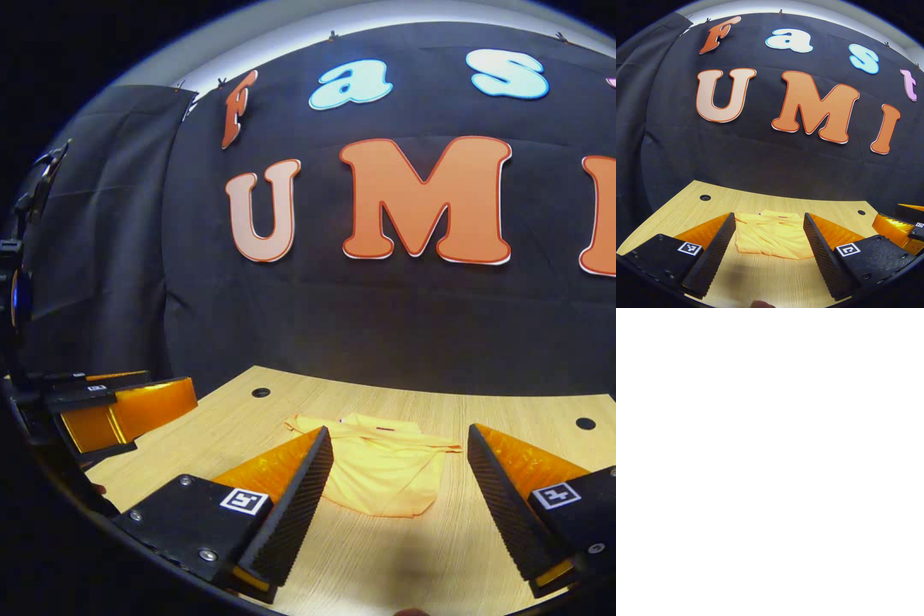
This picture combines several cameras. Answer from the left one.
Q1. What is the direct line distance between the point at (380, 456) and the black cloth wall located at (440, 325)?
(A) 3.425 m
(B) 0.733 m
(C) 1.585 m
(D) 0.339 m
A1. D

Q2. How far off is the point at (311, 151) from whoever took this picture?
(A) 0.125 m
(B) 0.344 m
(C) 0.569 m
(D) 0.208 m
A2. C

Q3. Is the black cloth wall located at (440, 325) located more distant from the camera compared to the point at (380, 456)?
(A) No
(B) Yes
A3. B

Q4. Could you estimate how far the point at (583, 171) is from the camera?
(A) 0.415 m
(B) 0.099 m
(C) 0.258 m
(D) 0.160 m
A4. C

